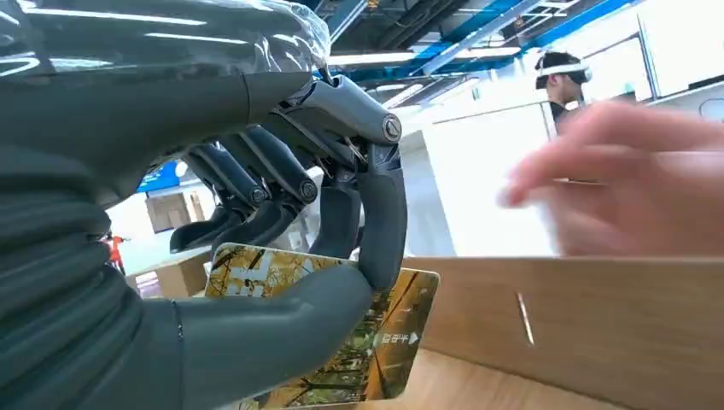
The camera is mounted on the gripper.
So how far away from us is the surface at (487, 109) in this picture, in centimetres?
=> 40.4 centimetres
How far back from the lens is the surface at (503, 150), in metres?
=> 0.412 metres
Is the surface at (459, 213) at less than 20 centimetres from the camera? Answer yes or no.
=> no
